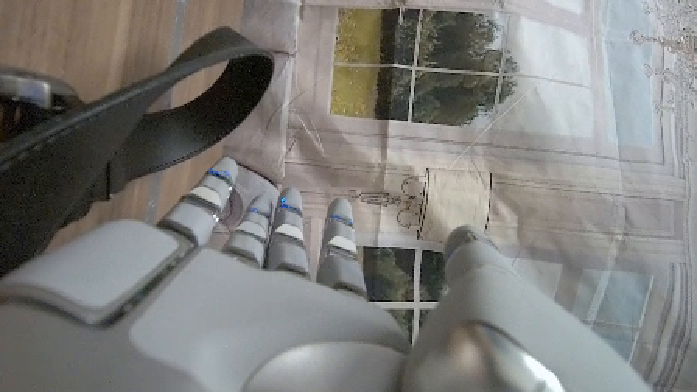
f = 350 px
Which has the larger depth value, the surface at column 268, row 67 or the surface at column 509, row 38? the surface at column 509, row 38
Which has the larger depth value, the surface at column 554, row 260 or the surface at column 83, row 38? the surface at column 554, row 260
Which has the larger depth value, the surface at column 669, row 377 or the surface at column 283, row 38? the surface at column 669, row 377
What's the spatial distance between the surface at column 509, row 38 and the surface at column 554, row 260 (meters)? 0.334 metres
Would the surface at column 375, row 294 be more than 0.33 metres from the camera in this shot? yes
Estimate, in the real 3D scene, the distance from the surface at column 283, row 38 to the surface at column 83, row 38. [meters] 0.430 metres
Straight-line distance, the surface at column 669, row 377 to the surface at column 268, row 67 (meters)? 0.810 metres
